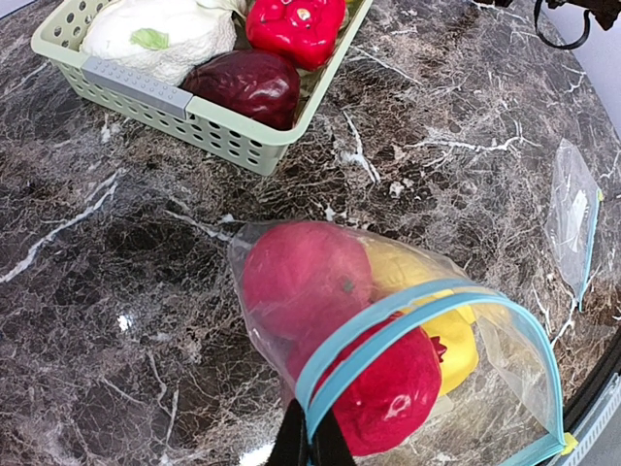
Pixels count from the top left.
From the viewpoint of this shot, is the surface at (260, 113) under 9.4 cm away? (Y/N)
N
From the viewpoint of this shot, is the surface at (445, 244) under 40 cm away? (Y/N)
Y
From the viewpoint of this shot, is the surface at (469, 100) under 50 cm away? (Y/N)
Y
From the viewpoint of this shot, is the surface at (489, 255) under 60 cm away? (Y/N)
Y
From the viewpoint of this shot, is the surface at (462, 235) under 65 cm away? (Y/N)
Y
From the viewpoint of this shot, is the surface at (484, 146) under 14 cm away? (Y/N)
N
